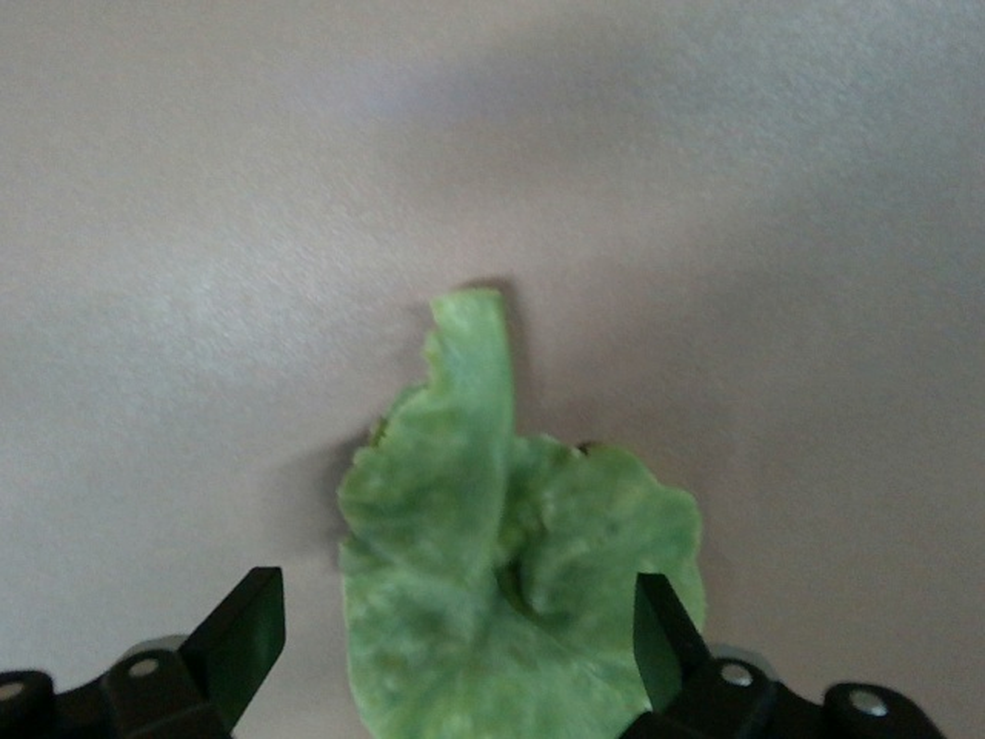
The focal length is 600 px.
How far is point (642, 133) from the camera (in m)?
0.139
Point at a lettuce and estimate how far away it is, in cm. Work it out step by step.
Position in the image: (500, 562)
Opposite edges: (342, 513), (699, 513)
Size in pixels = 699 - 342 = 357 px
True size ~ 9.3 cm
Distance from the camera = focal length * true size / size in pixels = 600 * 9.3 / 357 = 15.6 cm
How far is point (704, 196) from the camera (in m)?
0.143
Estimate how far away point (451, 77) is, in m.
0.137
